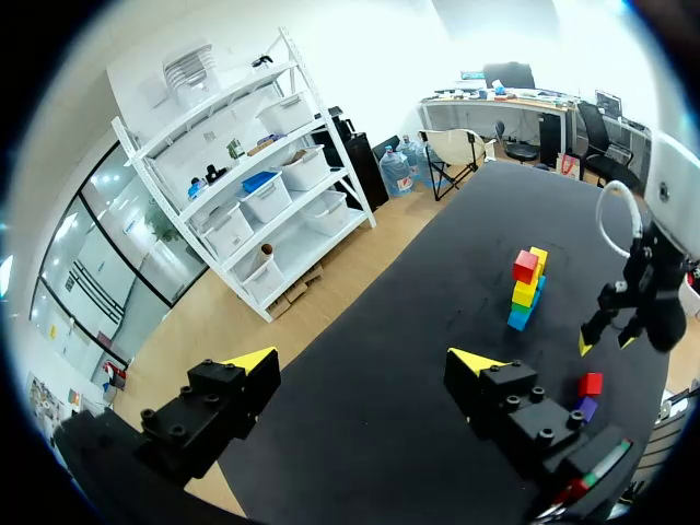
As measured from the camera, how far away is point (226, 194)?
4.574ft

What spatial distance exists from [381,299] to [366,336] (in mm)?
81

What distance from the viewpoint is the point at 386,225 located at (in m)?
1.827

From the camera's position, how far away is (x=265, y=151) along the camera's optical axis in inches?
44.06

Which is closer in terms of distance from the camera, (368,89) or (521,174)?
(521,174)

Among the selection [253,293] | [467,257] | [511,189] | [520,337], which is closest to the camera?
[520,337]

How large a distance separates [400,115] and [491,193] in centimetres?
217.9

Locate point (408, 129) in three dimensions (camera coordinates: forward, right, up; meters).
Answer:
(2.270, 0.549, 1.584)

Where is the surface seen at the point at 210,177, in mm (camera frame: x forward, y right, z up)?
(1133, -933, 558)

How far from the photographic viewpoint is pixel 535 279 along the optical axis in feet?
0.821

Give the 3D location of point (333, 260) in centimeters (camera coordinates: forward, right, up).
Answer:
(174.4, -21.0, 5.0)

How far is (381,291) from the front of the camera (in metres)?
0.456

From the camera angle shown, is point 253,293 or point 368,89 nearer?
point 253,293

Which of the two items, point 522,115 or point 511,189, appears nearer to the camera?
point 511,189

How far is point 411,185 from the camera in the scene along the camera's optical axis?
80.56 inches

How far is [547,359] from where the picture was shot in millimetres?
241

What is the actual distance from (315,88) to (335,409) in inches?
60.99

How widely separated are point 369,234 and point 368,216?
0.487ft

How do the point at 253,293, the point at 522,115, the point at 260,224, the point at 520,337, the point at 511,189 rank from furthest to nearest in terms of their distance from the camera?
the point at 522,115
the point at 253,293
the point at 260,224
the point at 511,189
the point at 520,337

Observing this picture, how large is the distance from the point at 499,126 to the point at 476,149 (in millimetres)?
460

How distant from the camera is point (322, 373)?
0.372 meters

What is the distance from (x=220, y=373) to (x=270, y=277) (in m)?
1.485

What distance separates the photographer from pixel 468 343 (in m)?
0.318
